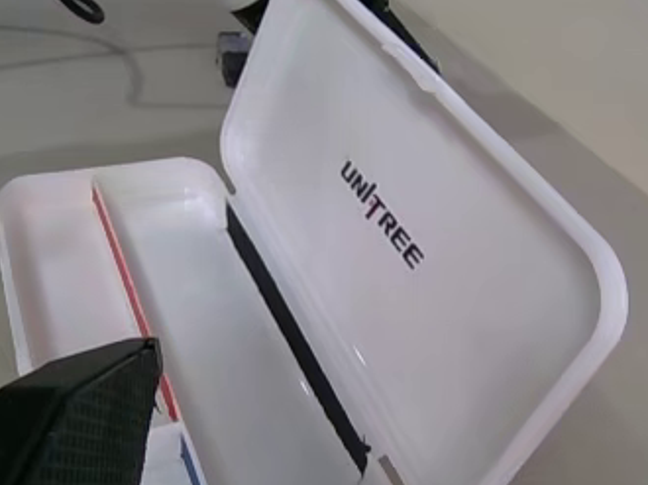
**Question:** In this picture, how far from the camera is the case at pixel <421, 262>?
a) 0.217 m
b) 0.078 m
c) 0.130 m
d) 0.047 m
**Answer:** a

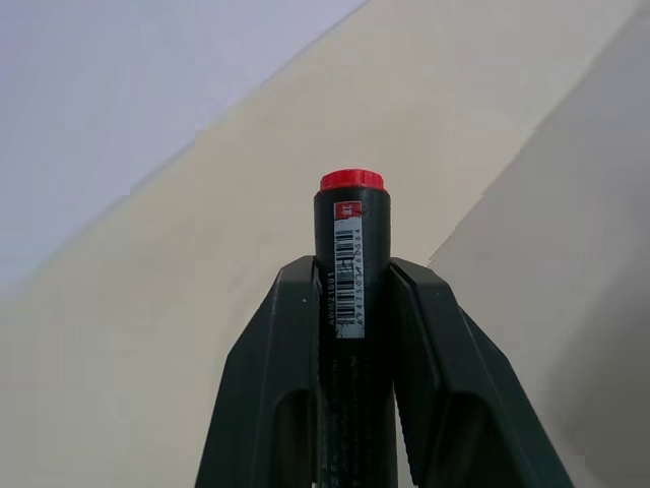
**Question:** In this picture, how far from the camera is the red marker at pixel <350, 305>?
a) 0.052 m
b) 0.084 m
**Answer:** b

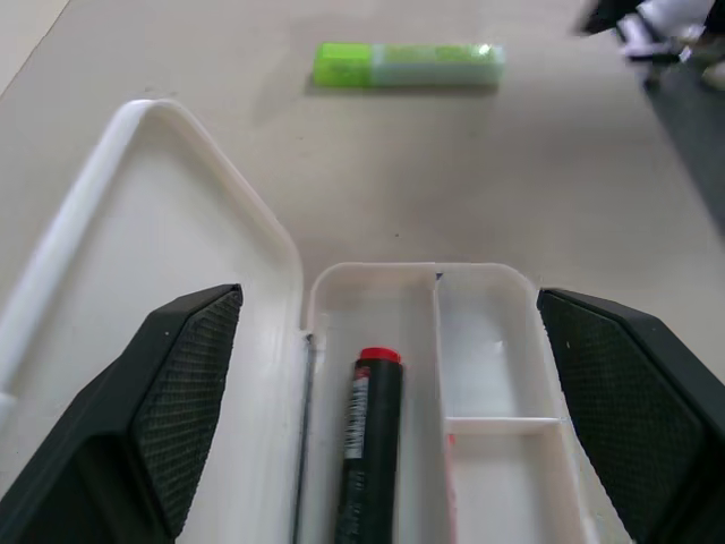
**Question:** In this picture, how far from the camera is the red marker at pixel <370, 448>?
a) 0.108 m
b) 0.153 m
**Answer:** b

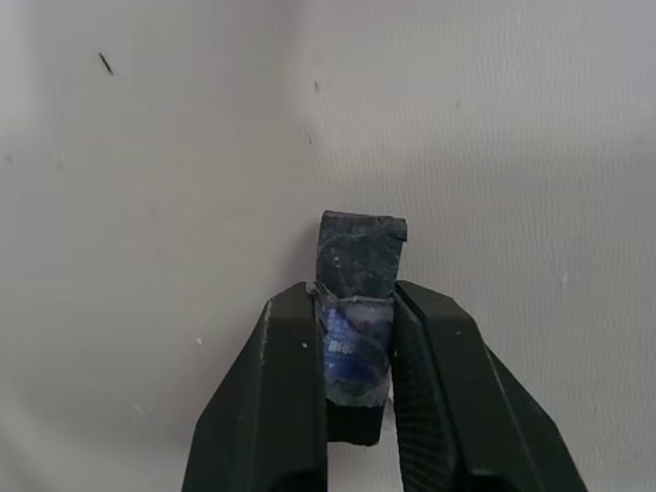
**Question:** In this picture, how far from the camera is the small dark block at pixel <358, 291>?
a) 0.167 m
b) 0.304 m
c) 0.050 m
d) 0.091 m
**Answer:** d

